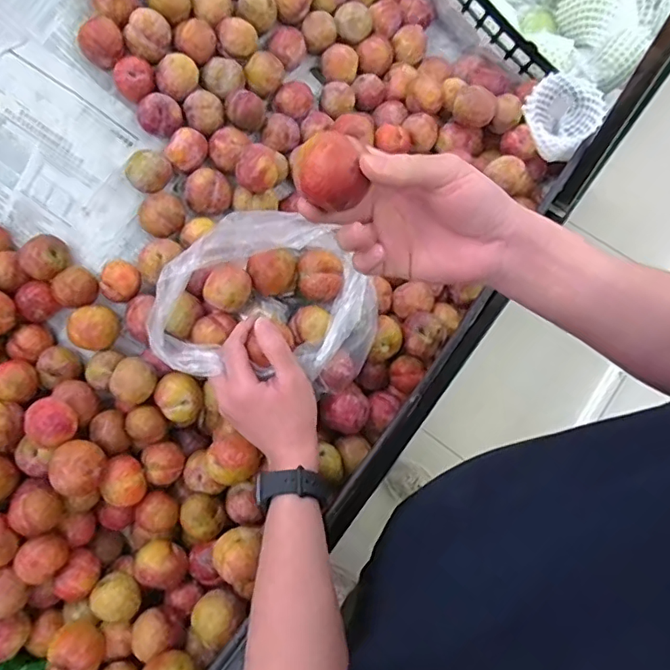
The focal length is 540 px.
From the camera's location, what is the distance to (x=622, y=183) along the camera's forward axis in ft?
5.68

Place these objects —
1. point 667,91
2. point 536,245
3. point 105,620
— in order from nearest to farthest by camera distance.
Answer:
1. point 536,245
2. point 105,620
3. point 667,91

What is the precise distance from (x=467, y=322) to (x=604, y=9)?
18.49 inches

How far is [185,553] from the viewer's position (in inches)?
20.49

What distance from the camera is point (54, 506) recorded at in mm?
478

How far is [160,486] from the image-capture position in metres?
0.52

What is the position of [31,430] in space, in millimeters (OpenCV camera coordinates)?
(-264, 83, 473)

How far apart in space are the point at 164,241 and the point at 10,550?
1.031 ft

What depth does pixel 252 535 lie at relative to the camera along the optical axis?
497mm

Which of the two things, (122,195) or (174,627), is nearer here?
(174,627)

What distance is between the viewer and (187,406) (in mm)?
509

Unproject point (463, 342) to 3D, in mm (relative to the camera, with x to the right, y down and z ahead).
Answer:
(129, 8, 545)

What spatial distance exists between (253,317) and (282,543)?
0.20 metres

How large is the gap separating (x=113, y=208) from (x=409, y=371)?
357 millimetres

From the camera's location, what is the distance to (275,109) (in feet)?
2.05

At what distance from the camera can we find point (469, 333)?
0.55 m

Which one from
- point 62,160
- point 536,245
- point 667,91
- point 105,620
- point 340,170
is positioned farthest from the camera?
point 667,91

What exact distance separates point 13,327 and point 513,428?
1.27m

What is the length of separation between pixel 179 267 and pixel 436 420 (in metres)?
1.14

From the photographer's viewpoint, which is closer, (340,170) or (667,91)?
(340,170)

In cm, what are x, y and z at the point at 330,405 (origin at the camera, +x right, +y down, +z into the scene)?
(-0.4, 6.8, 52.7)

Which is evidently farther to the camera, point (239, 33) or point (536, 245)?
point (239, 33)

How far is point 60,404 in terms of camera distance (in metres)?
0.48
